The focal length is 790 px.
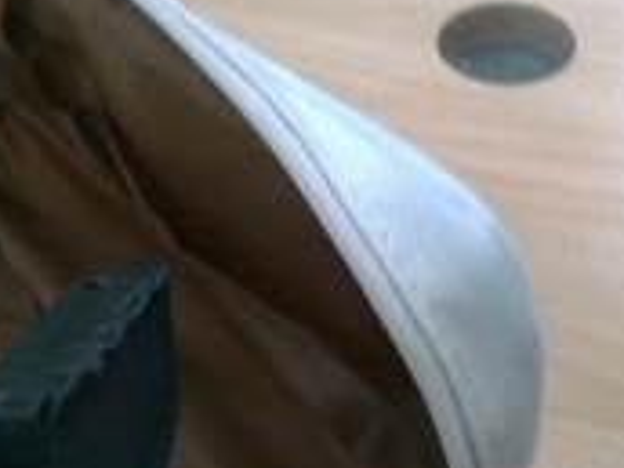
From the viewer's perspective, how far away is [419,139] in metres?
0.256

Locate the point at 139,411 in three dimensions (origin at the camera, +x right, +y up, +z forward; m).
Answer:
(-0.018, -0.019, 0.084)

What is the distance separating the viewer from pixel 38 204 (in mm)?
242

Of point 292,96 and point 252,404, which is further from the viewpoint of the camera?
point 252,404

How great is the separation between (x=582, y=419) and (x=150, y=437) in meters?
0.131

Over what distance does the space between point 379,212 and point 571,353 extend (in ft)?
0.421

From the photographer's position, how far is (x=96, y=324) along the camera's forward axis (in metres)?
0.082

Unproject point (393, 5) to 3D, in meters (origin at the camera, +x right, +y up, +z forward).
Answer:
(0.032, 0.088, 0.307)

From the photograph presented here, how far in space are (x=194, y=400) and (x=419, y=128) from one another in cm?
12.0

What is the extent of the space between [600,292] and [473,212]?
0.136 meters

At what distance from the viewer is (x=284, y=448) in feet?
0.585

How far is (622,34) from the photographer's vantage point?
11.03 inches

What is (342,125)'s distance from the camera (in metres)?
0.082

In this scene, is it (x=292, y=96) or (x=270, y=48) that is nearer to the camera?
(x=292, y=96)

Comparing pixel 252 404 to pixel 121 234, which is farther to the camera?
pixel 121 234

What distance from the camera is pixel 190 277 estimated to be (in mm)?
202

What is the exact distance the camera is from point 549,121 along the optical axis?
25.5cm

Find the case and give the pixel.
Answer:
(204, 241)
